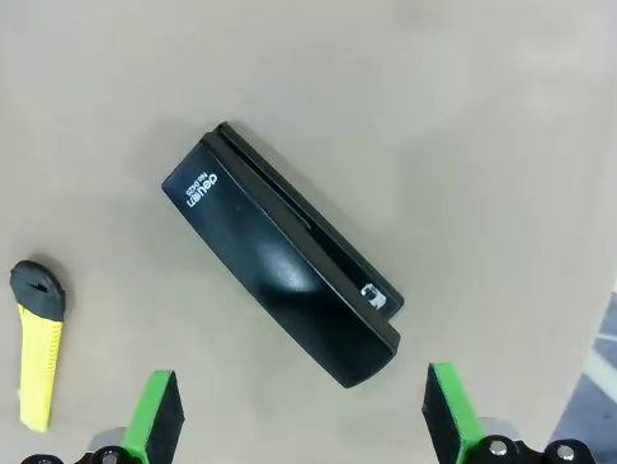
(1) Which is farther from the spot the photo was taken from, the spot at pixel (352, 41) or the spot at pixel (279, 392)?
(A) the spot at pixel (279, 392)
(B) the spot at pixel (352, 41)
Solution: (A)
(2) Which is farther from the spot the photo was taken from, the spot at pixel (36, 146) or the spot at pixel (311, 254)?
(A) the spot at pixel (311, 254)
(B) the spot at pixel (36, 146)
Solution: (B)
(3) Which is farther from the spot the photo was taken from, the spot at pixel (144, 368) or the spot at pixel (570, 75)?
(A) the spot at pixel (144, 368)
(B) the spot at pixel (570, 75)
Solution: (A)
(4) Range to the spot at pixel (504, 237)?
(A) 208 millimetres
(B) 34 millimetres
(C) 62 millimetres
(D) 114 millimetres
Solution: (A)
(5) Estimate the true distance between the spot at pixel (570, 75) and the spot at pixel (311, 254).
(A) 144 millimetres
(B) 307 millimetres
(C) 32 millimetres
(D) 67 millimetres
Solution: (A)
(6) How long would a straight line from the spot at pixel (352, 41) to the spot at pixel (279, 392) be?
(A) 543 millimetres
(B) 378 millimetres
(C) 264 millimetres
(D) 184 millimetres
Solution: (D)
